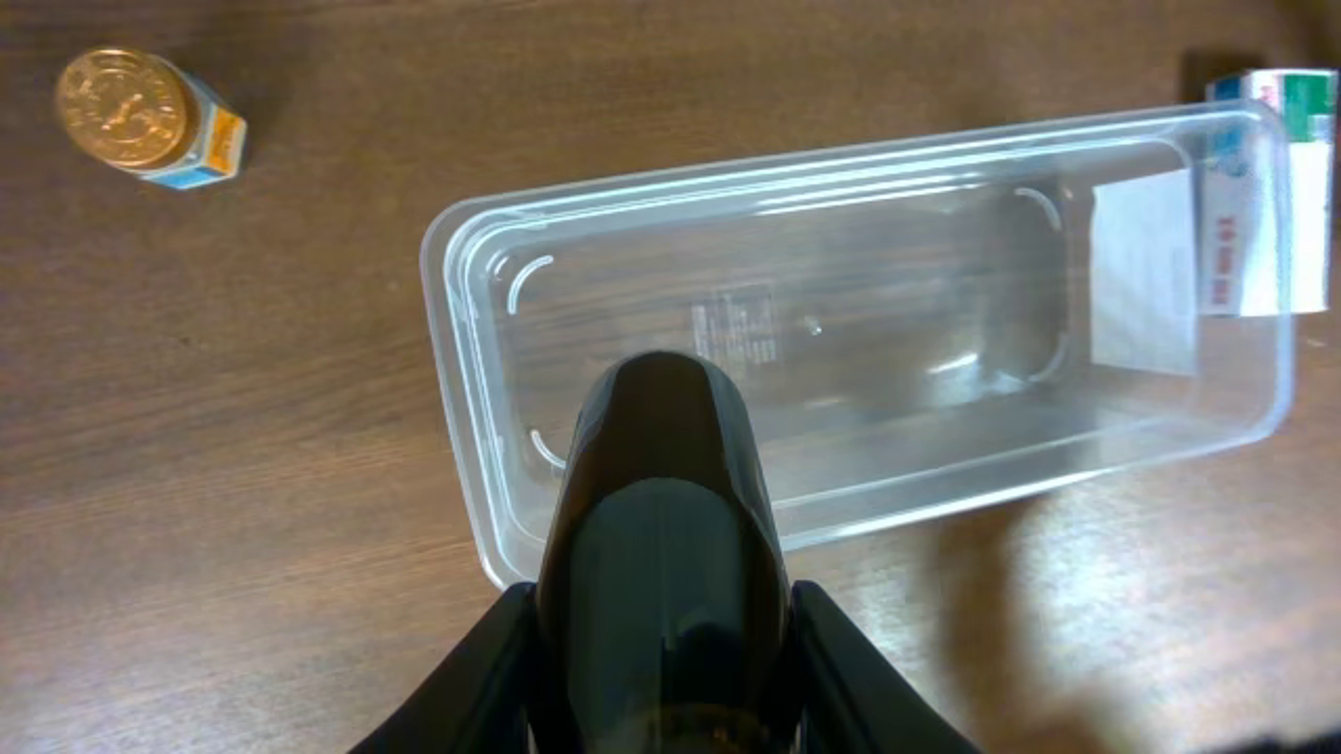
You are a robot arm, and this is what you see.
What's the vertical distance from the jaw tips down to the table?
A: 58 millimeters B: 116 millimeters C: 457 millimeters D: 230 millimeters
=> D
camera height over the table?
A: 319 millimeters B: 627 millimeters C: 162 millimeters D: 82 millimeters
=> A
